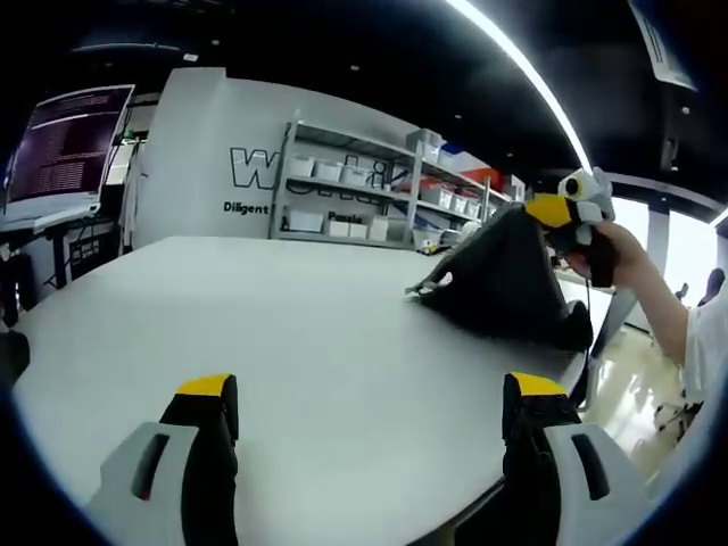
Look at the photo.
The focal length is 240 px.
The distance from the camera to point <230, 313> is 27 centimeters.
In camera coordinates, the bare white worktop seen at <284, 330> has a depth of 26 centimeters.
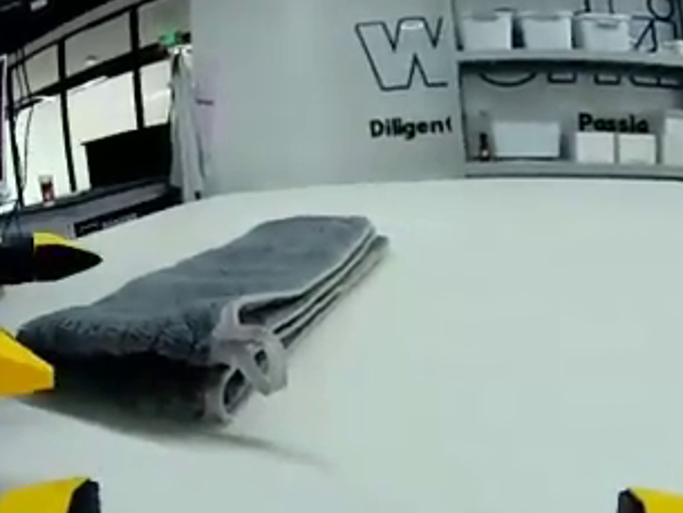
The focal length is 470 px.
The distance from the camera to the towel seen at <209, 305> is 22 centimeters.
In camera coordinates, point <496, 68> has a depth of 257 centimeters.
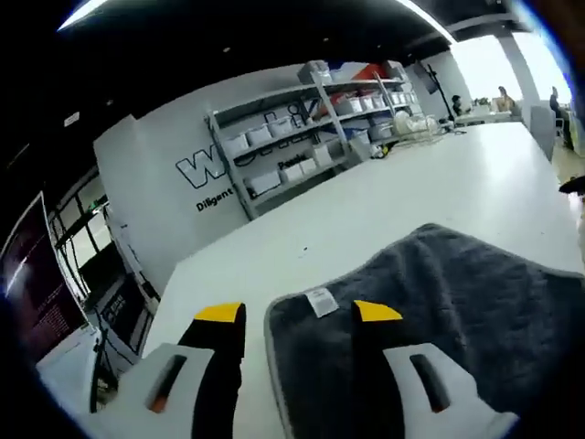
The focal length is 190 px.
The distance from the camera to the grey towel seen at <439, 311> is 15 centimeters.
In camera coordinates, point <257, 166> has a depth of 264 centimeters.
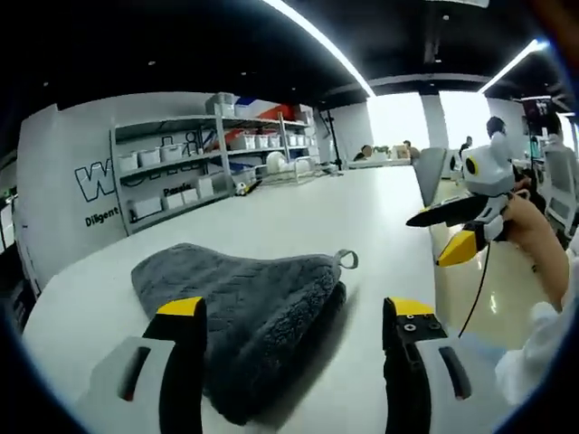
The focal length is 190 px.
The distance from the camera to the counter seen at <362, 203> is 55 centimeters.
In camera coordinates, the towel seen at <242, 312> has a depth of 15 centimeters.
